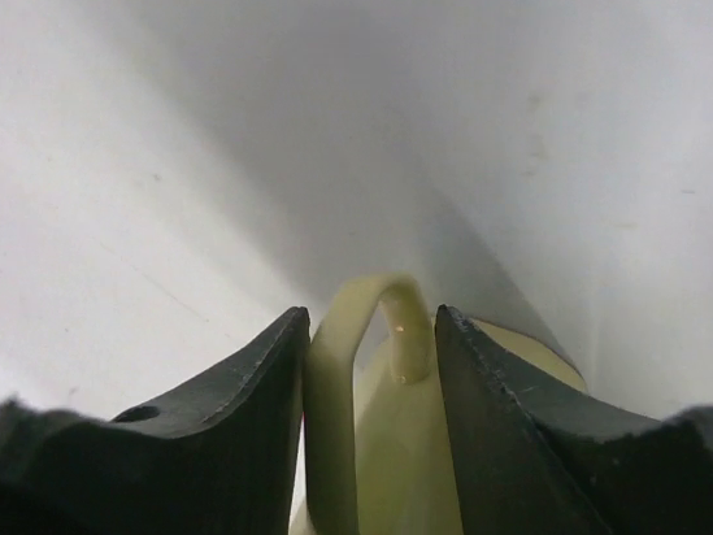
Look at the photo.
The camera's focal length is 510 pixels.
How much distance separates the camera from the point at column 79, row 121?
about 0.191 meters

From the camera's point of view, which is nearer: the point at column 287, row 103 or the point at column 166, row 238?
the point at column 287, row 103

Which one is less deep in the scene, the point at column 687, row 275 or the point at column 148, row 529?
the point at column 148, row 529

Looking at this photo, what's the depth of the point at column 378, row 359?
about 0.176 meters

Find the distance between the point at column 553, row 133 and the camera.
about 0.116 meters

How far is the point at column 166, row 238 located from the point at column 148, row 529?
about 0.177 meters

